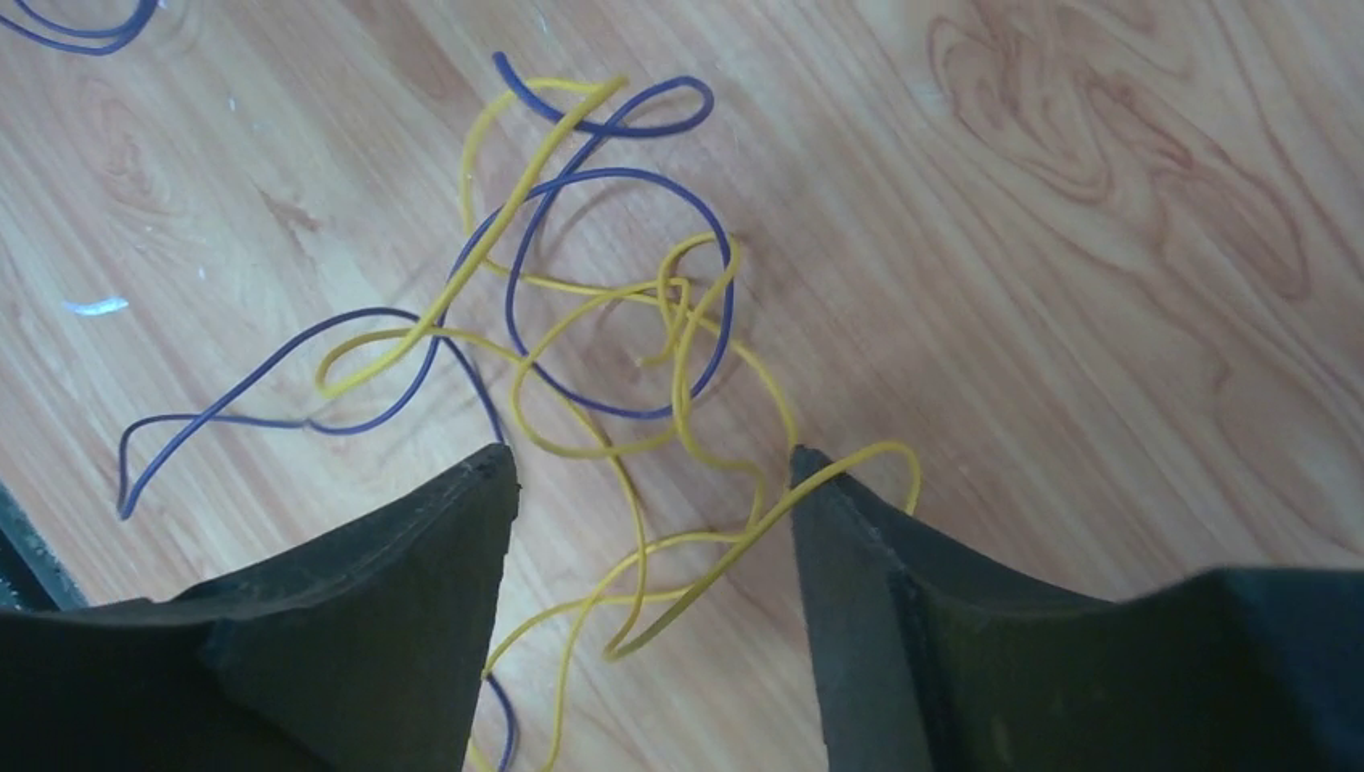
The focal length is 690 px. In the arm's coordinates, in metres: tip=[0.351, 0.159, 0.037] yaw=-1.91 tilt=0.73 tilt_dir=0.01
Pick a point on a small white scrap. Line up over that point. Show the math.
Small white scrap: pixel (87, 309)
Spot straight below the gripper: (680, 437)
Gap right in the picture ≈ -0.220 m
Gap up in the picture ≈ 0.028 m
Picture right, in the arm's axes = (cos(yaw), sin(yaw)) = (cos(-1.91), sin(-1.91)) = (-0.333, -0.943)
Picture up, in the arm's axes = (-sin(yaw), cos(yaw)) = (0.943, -0.333)
Move = gap right × picture right + gap up × picture up = -0.220 × (-0.333, -0.943) + 0.028 × (0.943, -0.333) = (0.100, 0.198) m
Goal = tip + move = (0.351, 0.159) + (0.100, 0.198) = (0.451, 0.357) m
Distance to move = √(0.100² + 0.198²) = 0.222 m
Lined up already (within 0.02 m)? 0.222 ≥ 0.02, so no
